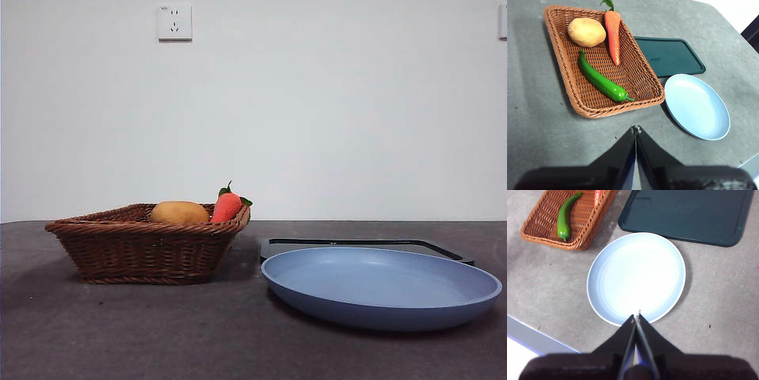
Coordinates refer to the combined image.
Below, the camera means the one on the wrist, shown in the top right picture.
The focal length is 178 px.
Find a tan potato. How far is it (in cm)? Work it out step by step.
Position in the image: (586, 32)
Edges: (567, 30), (606, 34)
Size in the image = √((606 - 567)² + (34 - 30)²) = 39 px
True size ≈ 8.5 cm
Distance from the camera = focal length · true size / size in the image = 178 · 8.5 / 39 = 38.8 cm
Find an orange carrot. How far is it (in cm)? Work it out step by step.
Position in the image: (613, 35)
Edges: (612, 11), (617, 65)
Size in the image = √((617 - 612)² + (65 - 11)²) = 54 px
True size ≈ 13.9 cm
Distance from the camera = focal length · true size / size in the image = 178 · 13.9 / 54 = 45.8 cm
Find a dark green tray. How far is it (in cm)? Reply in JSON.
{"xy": [669, 56], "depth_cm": 57.6}
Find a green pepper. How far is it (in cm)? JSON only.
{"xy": [600, 81], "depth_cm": 35.7}
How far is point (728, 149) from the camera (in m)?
0.45
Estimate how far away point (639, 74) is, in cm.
41.2
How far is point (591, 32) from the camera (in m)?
0.40
